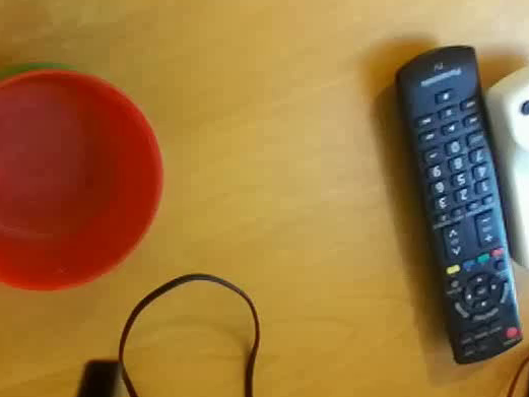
The black remote at (x=439, y=84) is approximately five centimetres in width.
Measured from the camera, the black remote at (x=439, y=84) is forty-five centimetres away.
